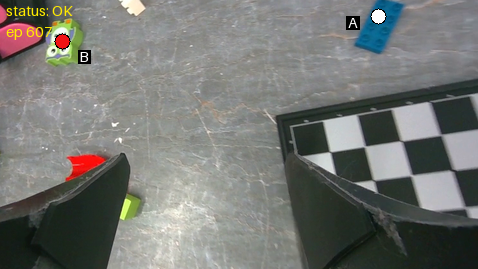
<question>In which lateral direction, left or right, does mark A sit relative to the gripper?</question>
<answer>Right</answer>
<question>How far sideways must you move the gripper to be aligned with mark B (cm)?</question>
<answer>22.6 cm left</answer>
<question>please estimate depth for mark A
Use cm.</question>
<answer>32.5 cm</answer>
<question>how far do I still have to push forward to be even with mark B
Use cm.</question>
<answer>29.1 cm</answer>
